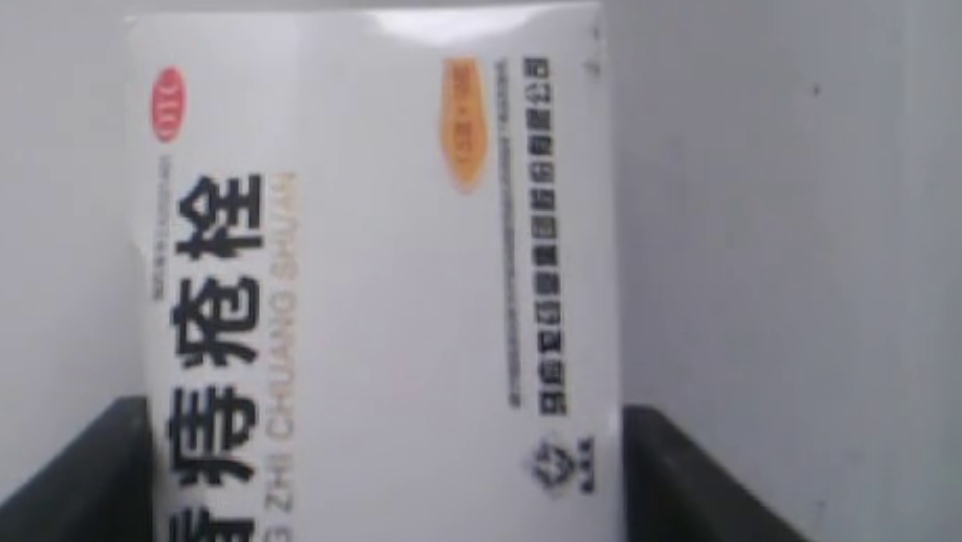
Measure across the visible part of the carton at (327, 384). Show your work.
Actual size ≈ 4.7 cm
Edges: (148, 391), (620, 374)
Size in the image = √((620 − 148)² + (391 − 374)²) = 472 px
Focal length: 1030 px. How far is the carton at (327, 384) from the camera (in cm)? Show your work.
Depth = focal length × actual size / size in the image = 1030 × 4.7 / 472 = 10.3 cm
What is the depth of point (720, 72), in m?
0.159
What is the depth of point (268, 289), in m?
0.104
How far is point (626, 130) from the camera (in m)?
0.157
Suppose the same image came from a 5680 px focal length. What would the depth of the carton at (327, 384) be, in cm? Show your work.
Depth = focal length × actual size / size in the image = 5680 × 4.7 / 472 = 56.6 cm
